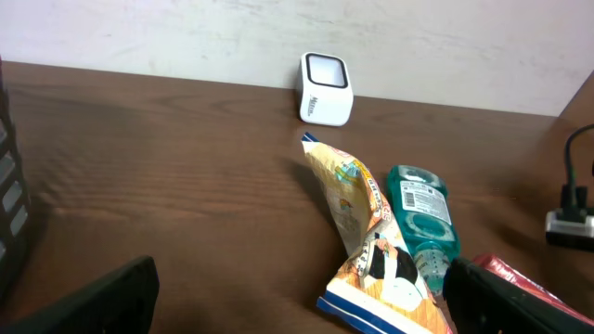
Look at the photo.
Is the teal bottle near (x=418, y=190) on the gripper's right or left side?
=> right
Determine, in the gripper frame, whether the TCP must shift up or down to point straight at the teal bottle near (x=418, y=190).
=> down
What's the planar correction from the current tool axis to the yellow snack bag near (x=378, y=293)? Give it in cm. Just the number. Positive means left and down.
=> [-5.4, 9.2]
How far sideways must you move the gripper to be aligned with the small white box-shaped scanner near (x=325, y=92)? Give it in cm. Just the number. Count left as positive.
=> -4.2
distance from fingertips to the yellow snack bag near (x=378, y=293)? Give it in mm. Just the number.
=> 130
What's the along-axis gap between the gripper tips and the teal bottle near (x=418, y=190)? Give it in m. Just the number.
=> 0.243
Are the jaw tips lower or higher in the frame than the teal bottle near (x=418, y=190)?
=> lower
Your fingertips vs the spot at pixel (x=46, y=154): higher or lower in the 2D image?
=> lower
